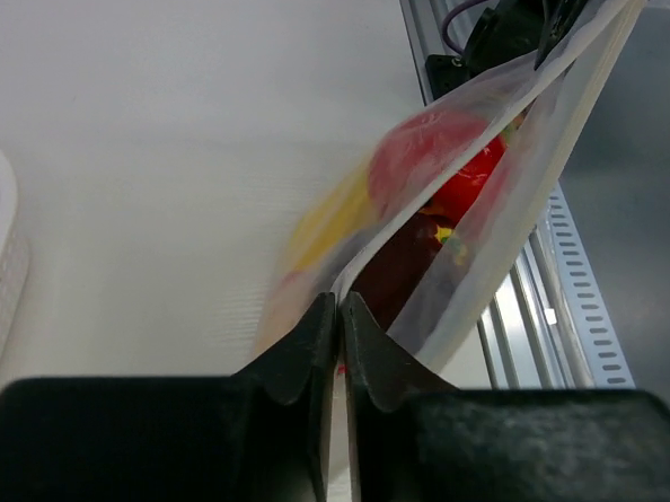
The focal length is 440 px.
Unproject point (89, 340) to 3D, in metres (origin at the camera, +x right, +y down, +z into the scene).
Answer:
(-0.175, 0.063, 0.312)

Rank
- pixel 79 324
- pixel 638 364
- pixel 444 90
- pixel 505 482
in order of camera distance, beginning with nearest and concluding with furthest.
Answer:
pixel 505 482 → pixel 79 324 → pixel 638 364 → pixel 444 90

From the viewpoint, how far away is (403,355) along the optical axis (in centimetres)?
9.1

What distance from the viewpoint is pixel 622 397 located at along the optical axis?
0.033 m

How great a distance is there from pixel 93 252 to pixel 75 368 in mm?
89

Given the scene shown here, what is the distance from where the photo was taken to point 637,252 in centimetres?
45.0

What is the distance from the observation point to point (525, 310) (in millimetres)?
396

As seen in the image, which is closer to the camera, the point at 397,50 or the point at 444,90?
the point at 444,90

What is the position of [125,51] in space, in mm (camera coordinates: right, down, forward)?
(-211, -201, 438)

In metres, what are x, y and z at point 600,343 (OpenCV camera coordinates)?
(0.240, 0.083, 0.394)

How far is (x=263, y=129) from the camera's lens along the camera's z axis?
0.425 metres

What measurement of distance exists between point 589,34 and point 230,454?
154 mm

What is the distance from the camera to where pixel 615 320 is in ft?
1.339

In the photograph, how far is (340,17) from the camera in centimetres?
52.4

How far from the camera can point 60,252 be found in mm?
336

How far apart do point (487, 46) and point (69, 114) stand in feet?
1.215

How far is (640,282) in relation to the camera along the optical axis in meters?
0.434

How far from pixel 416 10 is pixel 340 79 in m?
0.179

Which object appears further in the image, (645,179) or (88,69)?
(645,179)

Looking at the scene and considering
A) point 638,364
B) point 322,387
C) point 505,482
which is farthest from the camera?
point 638,364

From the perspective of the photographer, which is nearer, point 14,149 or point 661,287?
point 14,149

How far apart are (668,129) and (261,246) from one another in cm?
53.7
